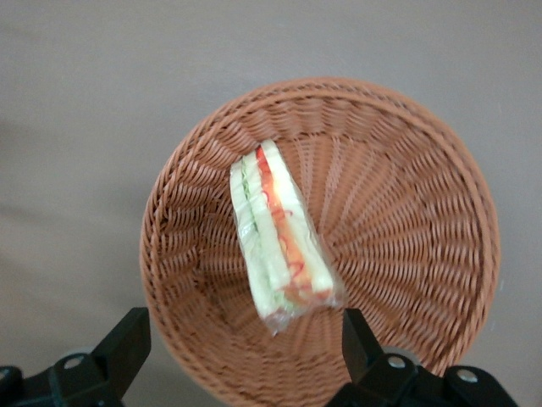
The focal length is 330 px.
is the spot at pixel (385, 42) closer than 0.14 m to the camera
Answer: No.
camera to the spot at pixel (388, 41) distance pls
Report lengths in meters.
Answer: 0.30 m.
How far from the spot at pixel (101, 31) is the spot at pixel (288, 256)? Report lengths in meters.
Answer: 0.27 m.
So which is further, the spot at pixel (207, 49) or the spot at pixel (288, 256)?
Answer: The spot at pixel (207, 49).
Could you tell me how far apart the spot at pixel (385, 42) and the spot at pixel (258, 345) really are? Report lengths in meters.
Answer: 0.31 m.
